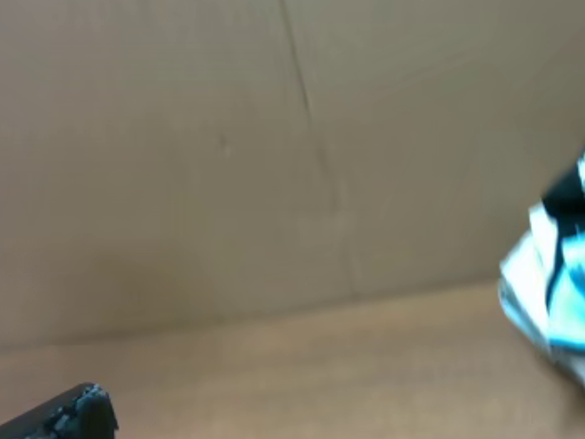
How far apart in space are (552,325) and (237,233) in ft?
1.276

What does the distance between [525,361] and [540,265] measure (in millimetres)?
85

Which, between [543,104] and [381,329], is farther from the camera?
[381,329]

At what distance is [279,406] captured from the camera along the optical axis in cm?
50.0

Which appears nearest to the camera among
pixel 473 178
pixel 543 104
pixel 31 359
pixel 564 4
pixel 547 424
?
pixel 547 424

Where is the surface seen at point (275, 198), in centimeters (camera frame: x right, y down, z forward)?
(-1.6, -2.4, 62.7)

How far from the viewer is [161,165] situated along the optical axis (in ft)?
2.094

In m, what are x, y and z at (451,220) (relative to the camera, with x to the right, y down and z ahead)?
(0.180, 0.001, 0.596)

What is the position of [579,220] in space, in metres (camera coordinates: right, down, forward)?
(0.211, 0.001, 0.375)

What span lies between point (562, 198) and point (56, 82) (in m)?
0.529

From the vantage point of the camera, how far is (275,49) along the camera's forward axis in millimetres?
558

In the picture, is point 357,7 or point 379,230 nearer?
point 357,7

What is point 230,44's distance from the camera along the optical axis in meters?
0.564

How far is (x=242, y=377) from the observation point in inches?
22.40

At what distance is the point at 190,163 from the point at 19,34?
216mm

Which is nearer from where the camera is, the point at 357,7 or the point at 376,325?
the point at 357,7

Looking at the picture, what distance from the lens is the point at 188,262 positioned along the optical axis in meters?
0.687

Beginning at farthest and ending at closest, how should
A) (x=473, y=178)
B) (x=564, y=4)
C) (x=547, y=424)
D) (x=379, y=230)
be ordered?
(x=379, y=230) → (x=473, y=178) → (x=564, y=4) → (x=547, y=424)

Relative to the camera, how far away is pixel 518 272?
1.594ft

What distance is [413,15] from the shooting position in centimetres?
51.8

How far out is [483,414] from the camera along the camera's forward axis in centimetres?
40.7

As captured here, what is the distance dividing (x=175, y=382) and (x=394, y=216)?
297mm

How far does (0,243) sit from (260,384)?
40.3 centimetres
